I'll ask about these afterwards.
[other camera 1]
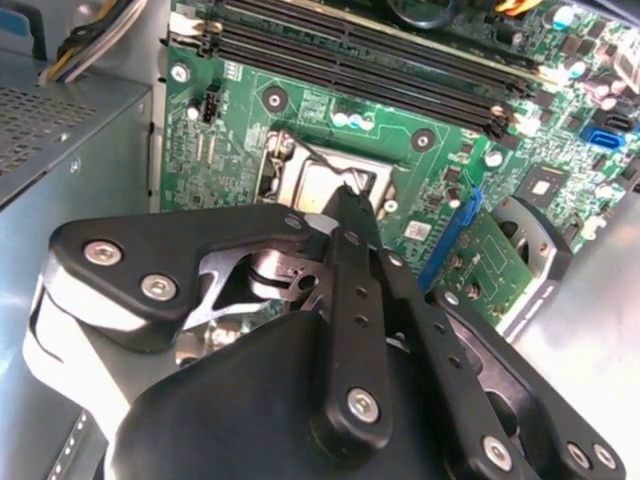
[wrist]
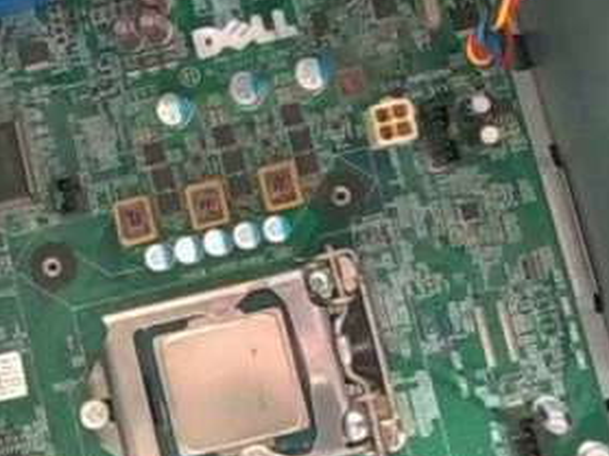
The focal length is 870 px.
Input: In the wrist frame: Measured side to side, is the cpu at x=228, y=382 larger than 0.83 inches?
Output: yep
